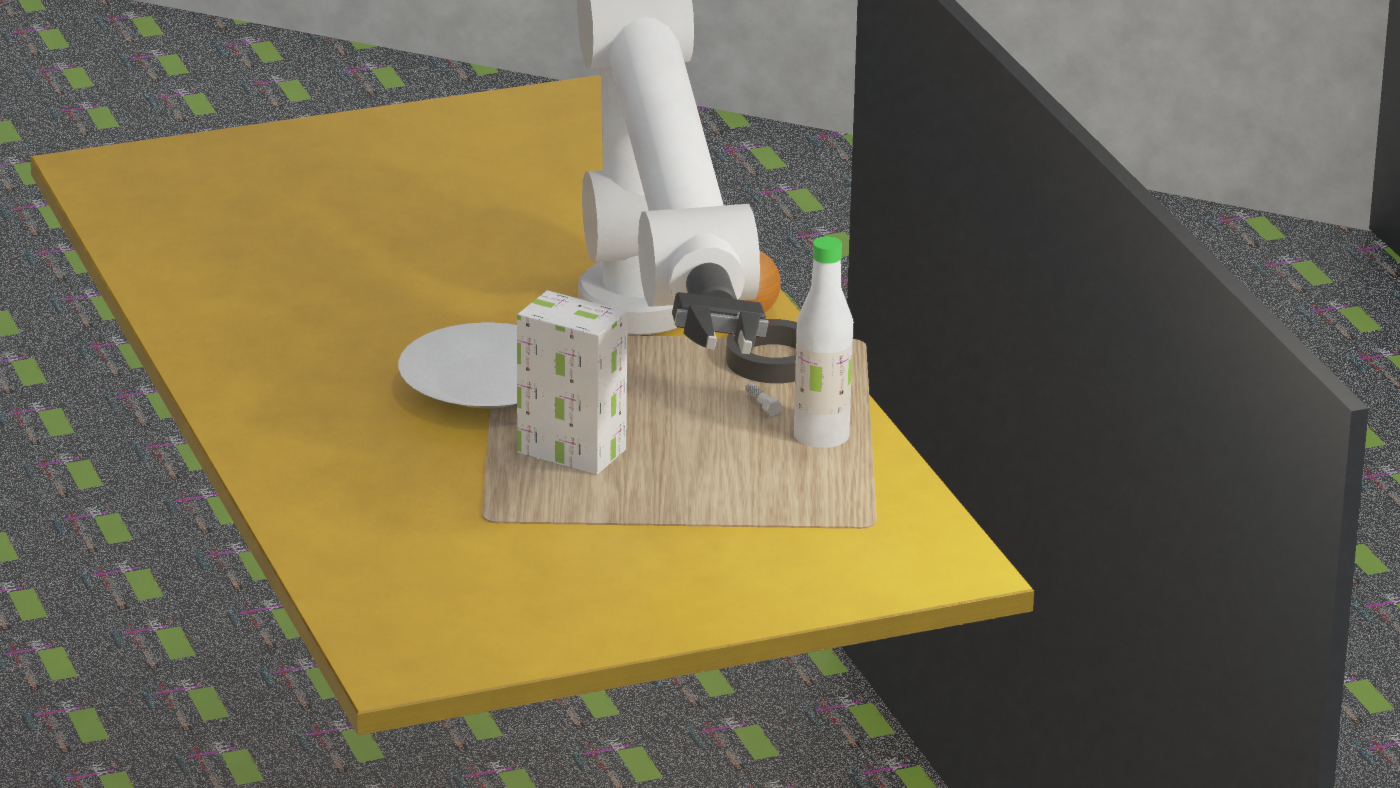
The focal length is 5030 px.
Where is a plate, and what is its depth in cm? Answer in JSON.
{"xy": [465, 365], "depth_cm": 553.8}
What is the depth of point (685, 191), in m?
5.34
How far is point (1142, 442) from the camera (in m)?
5.69
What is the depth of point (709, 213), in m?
5.32
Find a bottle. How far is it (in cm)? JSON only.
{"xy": [824, 354], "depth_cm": 534.2}
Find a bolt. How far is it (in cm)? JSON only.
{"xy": [767, 401], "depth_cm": 544.9}
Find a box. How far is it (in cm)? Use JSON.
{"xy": [571, 382], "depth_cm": 529.9}
